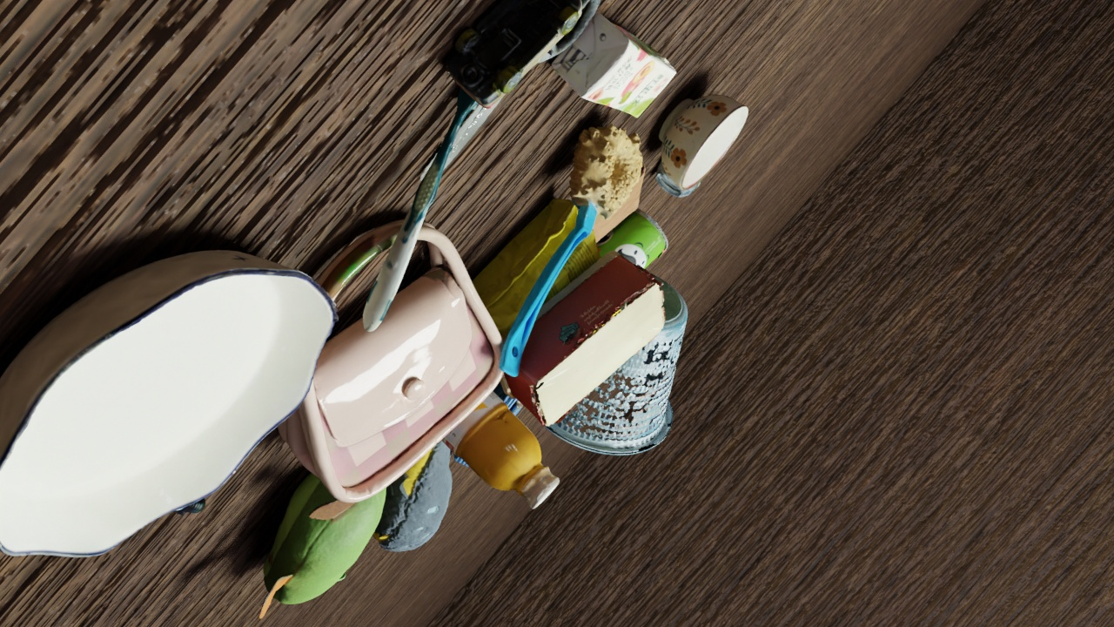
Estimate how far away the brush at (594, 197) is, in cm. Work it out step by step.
Edge pixels: (608, 126), (514, 377)
Physical span parallel to the image plane ≈ 24.1 cm
Span in pixels = sqrt((608 - 514)^2 + (377 - 126)^2) = 268 px
Focal length ≈ 800 px
Distance = focal length * physical span / span in pixels = 800 * 24.1 / 268 = 71.9 cm
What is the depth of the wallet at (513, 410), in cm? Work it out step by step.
Edge pixels: (506, 390), (460, 464)
Physical span parallel to the image plane ≈ 11.5 cm
Span in pixels = sqrt((506 - 460)^2 + (464 - 390)^2) = 87 px
Distance = focal length * physical span / span in pixels = 800 * 11.5 / 87 = 105.7 cm
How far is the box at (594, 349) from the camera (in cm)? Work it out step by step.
Edge pixels: (513, 396), (652, 275)
Physical span parallel to the image plane ≈ 17.8 cm
Span in pixels = sqrt((652 - 513)^2 + (396 - 275)^2) = 184 px
Distance = focal length * physical span / span in pixels = 800 * 17.8 / 184 = 77.4 cm
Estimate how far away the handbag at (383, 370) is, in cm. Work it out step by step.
Edge pixels: (283, 439), (468, 272)
Physical span parallel to the image plane ≈ 19.4 cm
Span in pixels = sqrt((468 - 283)^2 + (439 - 272)^2) = 249 px
Distance = focal length * physical span / span in pixels = 800 * 19.4 / 249 = 62.3 cm
